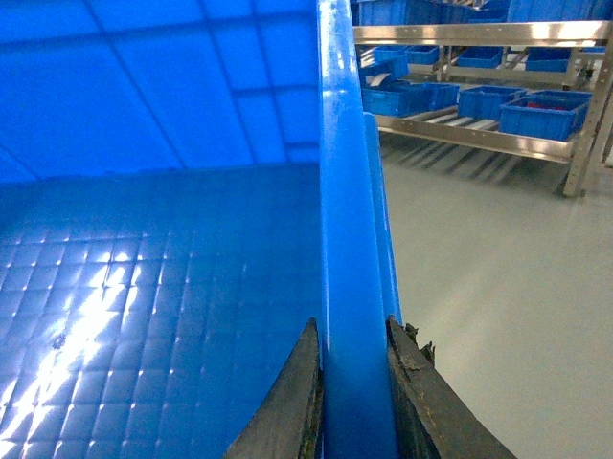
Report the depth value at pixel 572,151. 1802 mm
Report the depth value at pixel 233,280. 276 mm
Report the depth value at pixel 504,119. 1921 mm
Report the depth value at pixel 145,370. 249 mm
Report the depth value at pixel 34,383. 252 mm
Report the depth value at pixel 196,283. 278 mm
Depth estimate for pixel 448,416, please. 68 mm
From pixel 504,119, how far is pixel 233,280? 2030 mm
